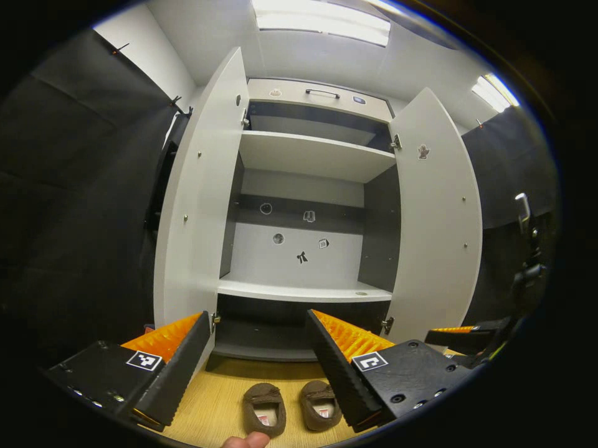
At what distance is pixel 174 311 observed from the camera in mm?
185

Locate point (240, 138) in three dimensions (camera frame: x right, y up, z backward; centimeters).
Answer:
(-15.8, 28.1, -50.6)

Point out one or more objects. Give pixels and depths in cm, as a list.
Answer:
- cabinet [304,155]: 63.9 cm

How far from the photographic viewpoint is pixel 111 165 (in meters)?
0.55

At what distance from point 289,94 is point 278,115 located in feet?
0.34

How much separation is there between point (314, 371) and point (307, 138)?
803mm

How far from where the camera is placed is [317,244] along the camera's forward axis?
77.5 centimetres

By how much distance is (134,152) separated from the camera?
2.264ft

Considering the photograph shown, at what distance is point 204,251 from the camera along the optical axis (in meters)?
0.31

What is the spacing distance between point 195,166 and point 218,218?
175 mm

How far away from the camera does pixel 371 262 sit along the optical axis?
680 millimetres

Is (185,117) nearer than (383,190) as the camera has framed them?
No

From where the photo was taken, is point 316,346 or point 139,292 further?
point 139,292

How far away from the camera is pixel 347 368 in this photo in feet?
0.23

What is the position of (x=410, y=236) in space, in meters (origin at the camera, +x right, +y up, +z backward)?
(0.306, -0.037, -0.479)

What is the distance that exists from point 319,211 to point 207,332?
0.69m

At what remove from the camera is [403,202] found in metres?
0.53

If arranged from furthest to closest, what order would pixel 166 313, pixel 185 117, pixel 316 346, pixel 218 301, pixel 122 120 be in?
pixel 185 117, pixel 122 120, pixel 218 301, pixel 166 313, pixel 316 346
